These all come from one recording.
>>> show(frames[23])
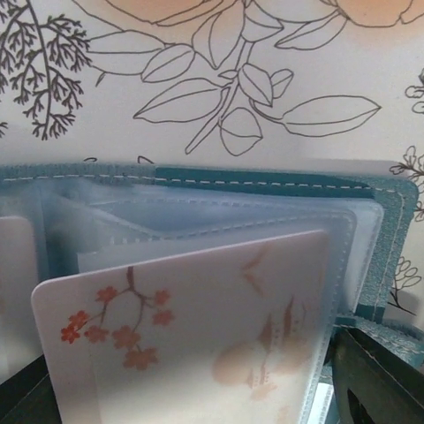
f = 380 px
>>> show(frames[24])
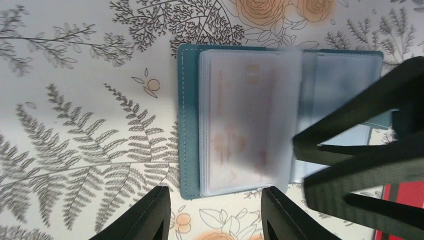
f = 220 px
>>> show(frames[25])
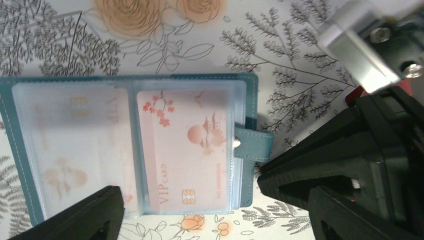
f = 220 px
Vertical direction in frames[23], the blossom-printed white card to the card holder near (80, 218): up.
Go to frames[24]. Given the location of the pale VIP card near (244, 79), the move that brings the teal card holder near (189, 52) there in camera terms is 0.034 metres right, 0.015 metres down and 0.008 metres forward.
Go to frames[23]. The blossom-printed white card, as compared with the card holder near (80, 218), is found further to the right in the image.
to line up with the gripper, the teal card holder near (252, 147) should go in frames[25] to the left.
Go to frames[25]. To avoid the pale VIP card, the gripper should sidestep right.
